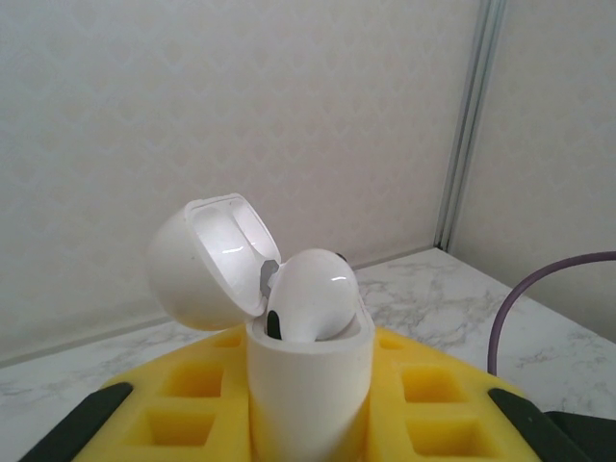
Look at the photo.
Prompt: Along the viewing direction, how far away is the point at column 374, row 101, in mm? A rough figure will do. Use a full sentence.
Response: The z-distance from the camera to the point at column 374, row 101 is 700 millimetres.

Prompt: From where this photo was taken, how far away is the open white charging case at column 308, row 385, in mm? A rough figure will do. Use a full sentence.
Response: The open white charging case at column 308, row 385 is at a depth of 55 millimetres.

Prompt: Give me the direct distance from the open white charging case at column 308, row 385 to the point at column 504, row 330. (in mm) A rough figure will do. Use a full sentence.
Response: The vector from the open white charging case at column 308, row 385 to the point at column 504, row 330 has a length of 690 millimetres.

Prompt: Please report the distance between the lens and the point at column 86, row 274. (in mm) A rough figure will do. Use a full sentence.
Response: The range from the camera to the point at column 86, row 274 is 555 millimetres.

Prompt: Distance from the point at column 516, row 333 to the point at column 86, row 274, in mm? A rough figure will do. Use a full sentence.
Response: Taking depth into account, the point at column 86, row 274 and the point at column 516, row 333 are 699 millimetres apart.

